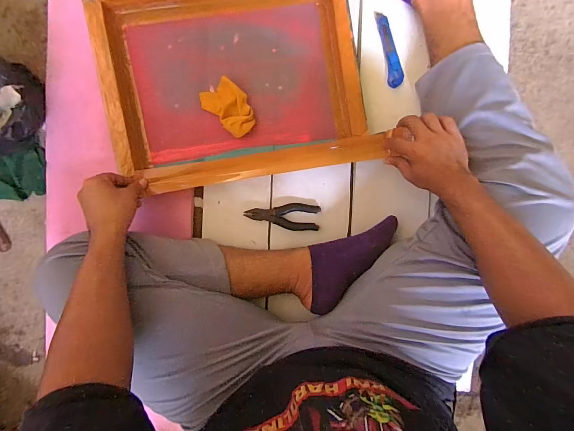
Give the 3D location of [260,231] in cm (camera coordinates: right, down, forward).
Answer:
(-5.3, 3.1, 63.8)

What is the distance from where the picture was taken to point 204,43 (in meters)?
0.60

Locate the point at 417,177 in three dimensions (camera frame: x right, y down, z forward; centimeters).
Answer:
(21.5, -6.3, 52.8)

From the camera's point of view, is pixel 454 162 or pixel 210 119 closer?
pixel 454 162

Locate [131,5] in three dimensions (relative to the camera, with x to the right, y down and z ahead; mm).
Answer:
(-271, -367, 560)

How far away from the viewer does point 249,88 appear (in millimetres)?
624

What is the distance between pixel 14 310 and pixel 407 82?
88.2 centimetres

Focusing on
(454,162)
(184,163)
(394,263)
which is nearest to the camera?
(454,162)

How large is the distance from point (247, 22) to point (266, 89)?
4.85 inches

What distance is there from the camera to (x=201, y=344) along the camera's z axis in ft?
1.67

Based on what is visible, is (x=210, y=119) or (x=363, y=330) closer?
(x=363, y=330)

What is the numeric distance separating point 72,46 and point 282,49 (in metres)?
0.38

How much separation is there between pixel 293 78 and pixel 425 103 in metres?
0.26

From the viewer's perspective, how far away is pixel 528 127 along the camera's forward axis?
1.657ft

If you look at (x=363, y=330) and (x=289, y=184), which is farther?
(x=289, y=184)

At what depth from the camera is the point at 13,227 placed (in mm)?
612

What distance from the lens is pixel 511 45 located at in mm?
629

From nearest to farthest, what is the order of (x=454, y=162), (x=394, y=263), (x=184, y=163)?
(x=454, y=162), (x=394, y=263), (x=184, y=163)

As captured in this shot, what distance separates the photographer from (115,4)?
0.55 m

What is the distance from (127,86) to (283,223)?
38.8 centimetres

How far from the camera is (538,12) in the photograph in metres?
0.64

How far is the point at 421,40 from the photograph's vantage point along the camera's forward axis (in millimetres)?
614

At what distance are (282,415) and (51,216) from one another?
1.766ft
